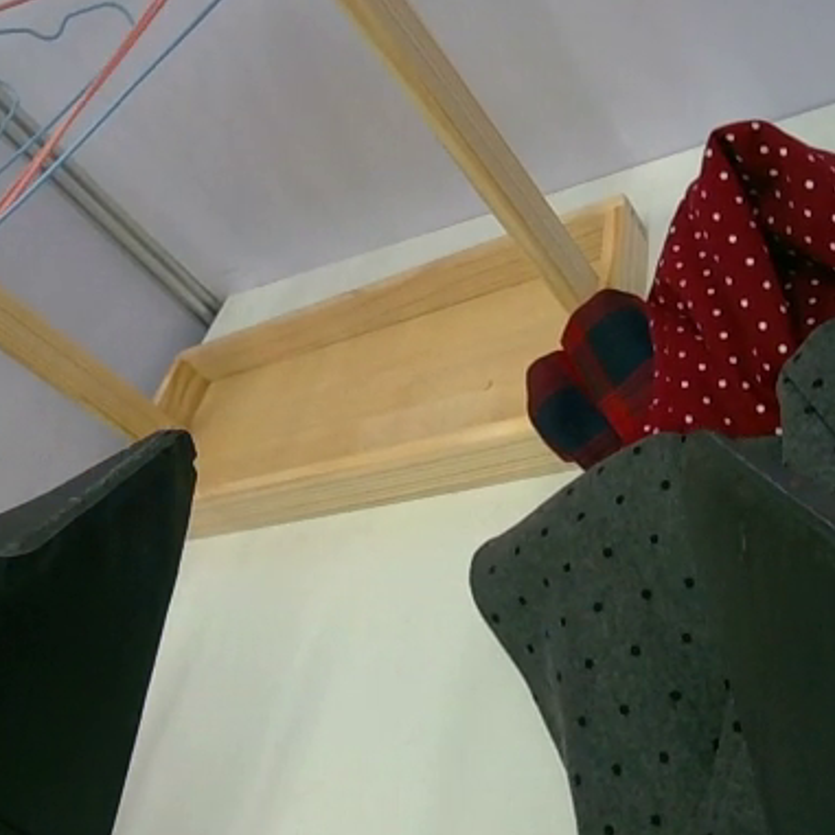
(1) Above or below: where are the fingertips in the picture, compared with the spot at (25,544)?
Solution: In the picture, the fingertips are above the spot at (25,544).
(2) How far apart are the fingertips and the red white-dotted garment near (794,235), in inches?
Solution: Looks like 11.0 inches.
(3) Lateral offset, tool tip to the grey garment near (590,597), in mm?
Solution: Approximately 63 millimeters to the right.
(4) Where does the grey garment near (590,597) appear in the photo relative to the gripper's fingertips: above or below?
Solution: The grey garment near (590,597) appears below the gripper's fingertips in the photo.
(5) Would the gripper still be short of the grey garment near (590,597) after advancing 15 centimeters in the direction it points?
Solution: no
